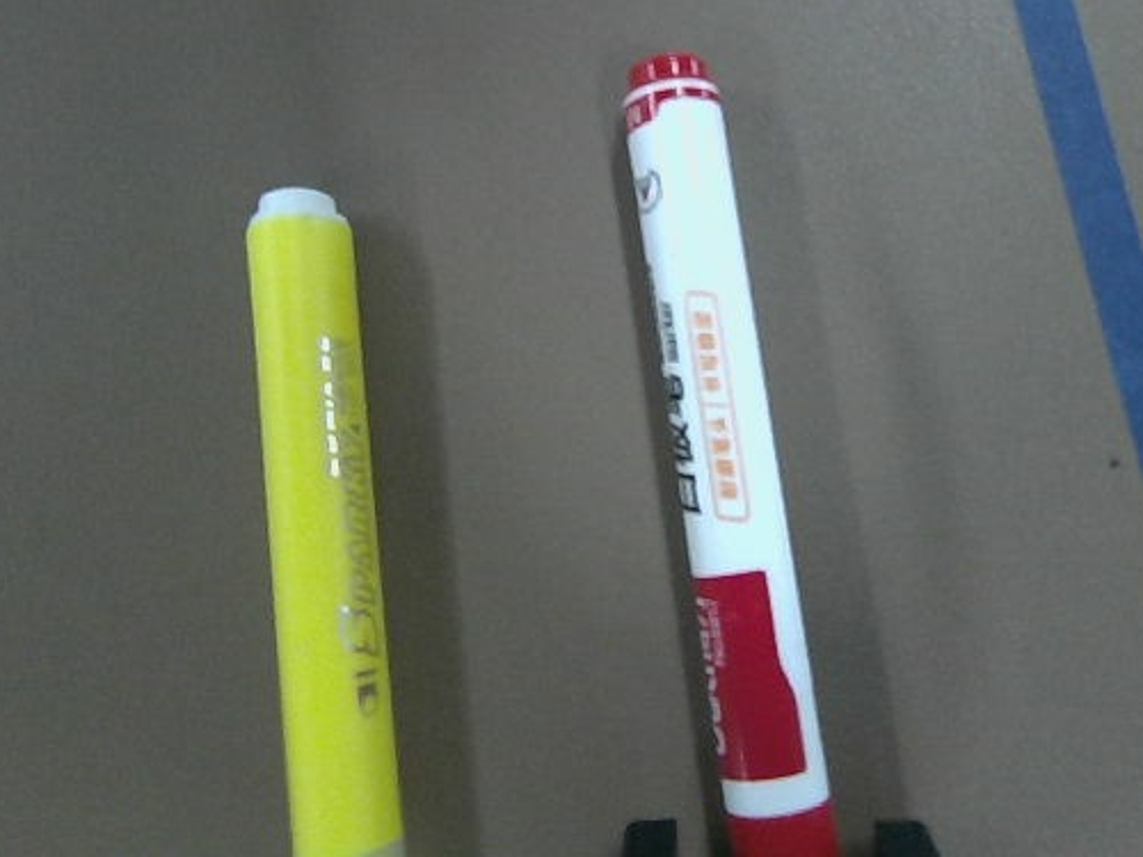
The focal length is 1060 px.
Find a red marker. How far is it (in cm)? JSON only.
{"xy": [728, 478], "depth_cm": 15.5}
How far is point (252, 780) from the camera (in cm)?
16.1
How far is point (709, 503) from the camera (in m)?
0.155
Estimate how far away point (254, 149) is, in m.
0.179
